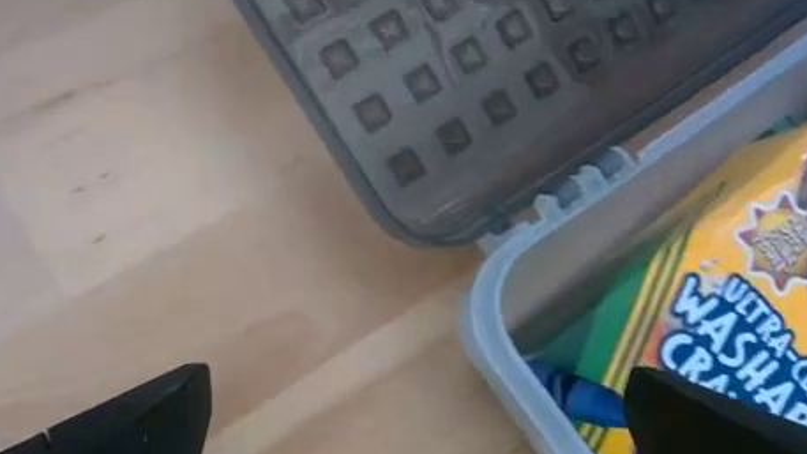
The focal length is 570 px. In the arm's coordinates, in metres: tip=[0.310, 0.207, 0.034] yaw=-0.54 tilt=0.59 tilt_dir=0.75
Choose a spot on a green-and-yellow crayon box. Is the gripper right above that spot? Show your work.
Green-and-yellow crayon box: at (793, 278)
Where the gripper would land: (376, 406)
Gap right in the image: about 0.088 m
Gap up in the image: about 0.026 m
Image right, in the arm's axes = (cos(yaw), sin(yaw)) = (cos(-0.54), sin(-0.54)) = (0.858, -0.514)
Image up, in the arm's axes = (-sin(yaw), cos(yaw)) = (0.514, 0.858)
Move = gap right * image right + gap up * image up = 0.088 * (0.858, -0.514) + 0.026 * (0.514, 0.858) = (0.089, -0.023) m
Goal = tip + move = (0.310, 0.207) + (0.089, -0.023) = (0.399, 0.184) m
Length of the move = sqrt(0.089^2 + (-0.023)^2) = 0.092 m
Lined up (within 0.02 m)? 0.092 >= 0.02, so no
